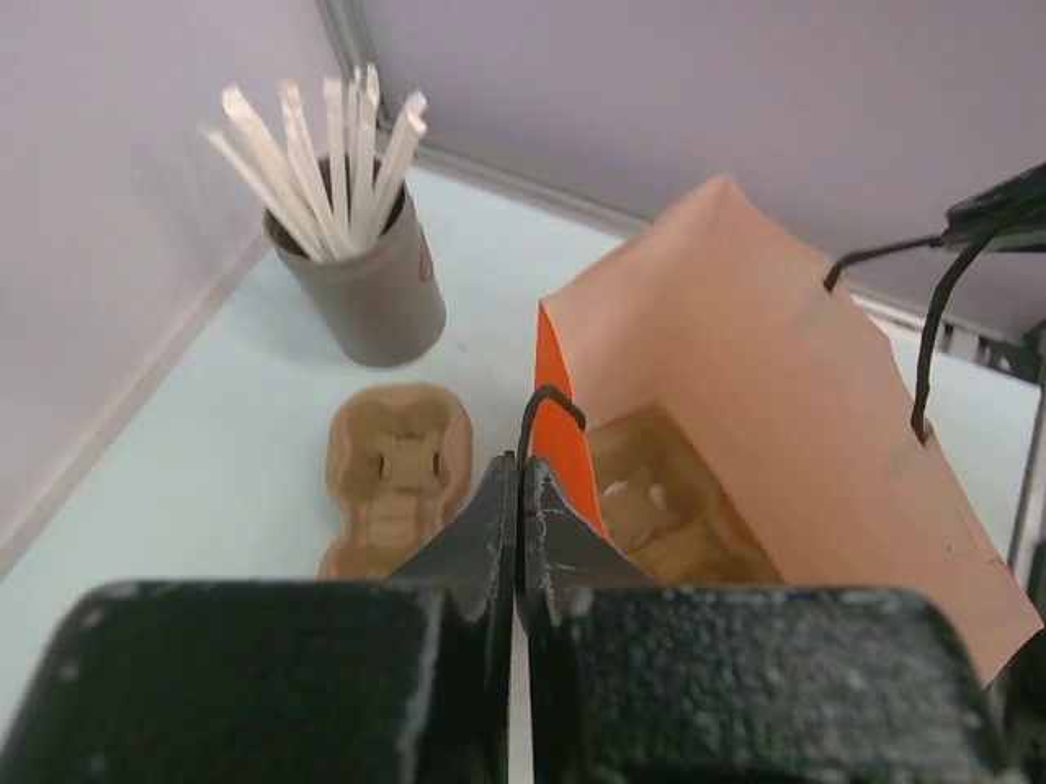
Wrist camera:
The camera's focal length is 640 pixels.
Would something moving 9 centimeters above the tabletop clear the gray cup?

no

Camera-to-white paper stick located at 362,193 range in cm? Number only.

48

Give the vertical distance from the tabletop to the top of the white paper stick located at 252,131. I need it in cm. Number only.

22

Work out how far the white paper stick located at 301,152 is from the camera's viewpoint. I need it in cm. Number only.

45

